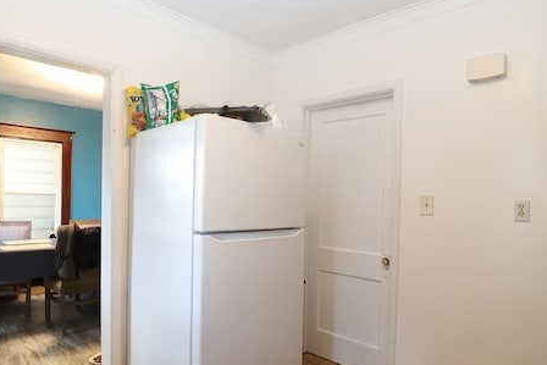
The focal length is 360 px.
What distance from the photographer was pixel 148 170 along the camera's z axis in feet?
6.62

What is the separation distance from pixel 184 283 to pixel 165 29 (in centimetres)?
167

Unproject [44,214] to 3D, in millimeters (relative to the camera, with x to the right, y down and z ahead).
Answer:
(-3126, 438, 4792)

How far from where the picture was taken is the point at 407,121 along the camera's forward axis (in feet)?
7.69

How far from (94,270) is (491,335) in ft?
10.2

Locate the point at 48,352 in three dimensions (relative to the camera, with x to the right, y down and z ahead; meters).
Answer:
(-1.80, 1.36, 2.74)

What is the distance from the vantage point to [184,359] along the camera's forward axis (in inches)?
65.9

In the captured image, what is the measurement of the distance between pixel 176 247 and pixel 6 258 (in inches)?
86.1

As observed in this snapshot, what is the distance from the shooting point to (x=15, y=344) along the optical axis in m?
2.85

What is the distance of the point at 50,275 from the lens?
322cm

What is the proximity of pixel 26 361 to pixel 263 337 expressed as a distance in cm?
197

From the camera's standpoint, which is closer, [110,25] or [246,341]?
[246,341]

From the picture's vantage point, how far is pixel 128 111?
2.18 metres

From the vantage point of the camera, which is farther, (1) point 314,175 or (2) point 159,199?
(1) point 314,175

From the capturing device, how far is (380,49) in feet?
8.22

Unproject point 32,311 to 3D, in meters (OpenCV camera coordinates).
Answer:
(-2.62, 1.41, 3.74)

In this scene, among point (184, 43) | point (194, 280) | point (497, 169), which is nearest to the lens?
point (194, 280)

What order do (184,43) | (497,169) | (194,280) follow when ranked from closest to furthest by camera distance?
1. (194,280)
2. (497,169)
3. (184,43)

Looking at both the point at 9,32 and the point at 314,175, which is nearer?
the point at 9,32

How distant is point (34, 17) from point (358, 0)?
71.1 inches

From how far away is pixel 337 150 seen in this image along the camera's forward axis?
2.80 metres

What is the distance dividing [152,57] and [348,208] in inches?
67.1

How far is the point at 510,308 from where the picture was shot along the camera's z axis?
1.91 metres
